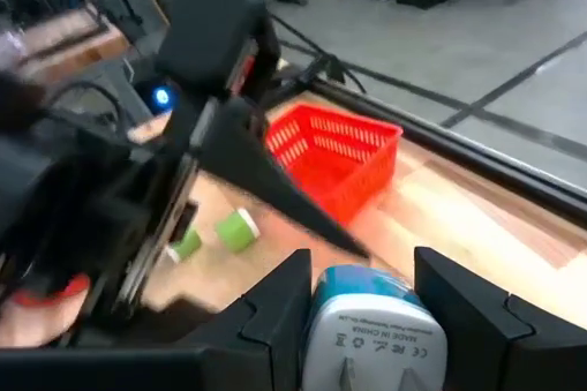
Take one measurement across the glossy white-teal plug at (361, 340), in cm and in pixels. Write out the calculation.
True size ≈ 2.9 cm
Edge pixels: (306, 340), (446, 340)
Size in pixels = 446 − 306 = 140 px
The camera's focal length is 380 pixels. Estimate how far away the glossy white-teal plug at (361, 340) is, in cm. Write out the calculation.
Distance = focal length × true size ÷ size in pixels = 380 × 2.9 ÷ 140 = 7.9 cm
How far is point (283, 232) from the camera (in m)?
0.382
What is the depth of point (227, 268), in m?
0.364
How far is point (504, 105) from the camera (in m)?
1.888
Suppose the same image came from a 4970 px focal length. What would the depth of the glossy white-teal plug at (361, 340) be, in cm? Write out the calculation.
Distance = focal length × true size ÷ size in pixels = 4970 × 2.9 ÷ 140 = 103.0 cm
